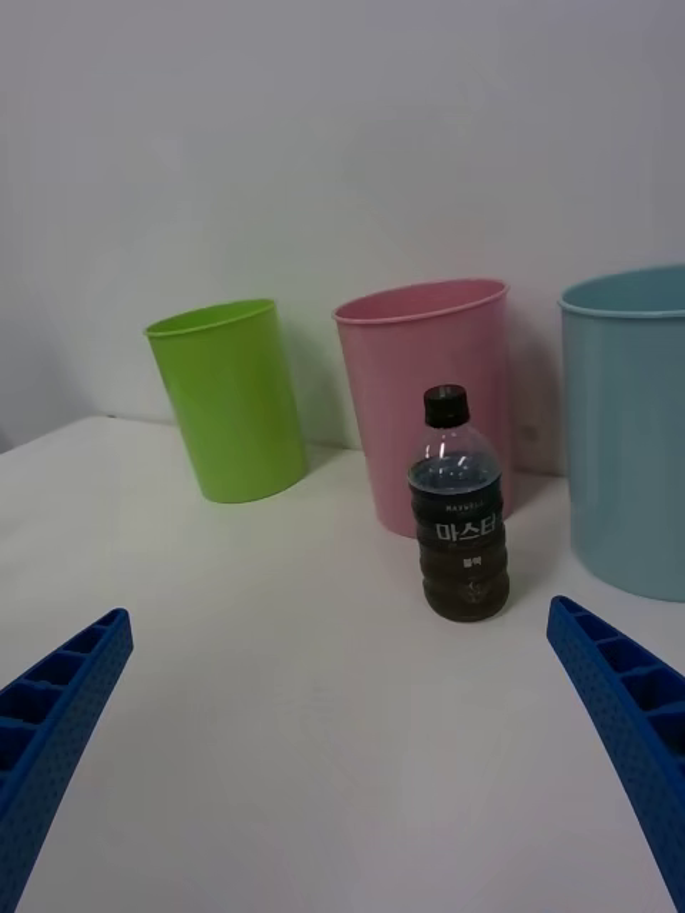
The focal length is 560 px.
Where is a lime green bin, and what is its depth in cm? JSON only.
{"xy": [230, 401], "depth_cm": 64.5}
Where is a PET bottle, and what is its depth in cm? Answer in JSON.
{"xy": [460, 528], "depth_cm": 39.9}
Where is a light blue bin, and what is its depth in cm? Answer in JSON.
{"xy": [628, 430], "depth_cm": 38.1}
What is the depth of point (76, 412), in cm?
121.6
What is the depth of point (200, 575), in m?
0.570
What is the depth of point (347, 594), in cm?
50.0
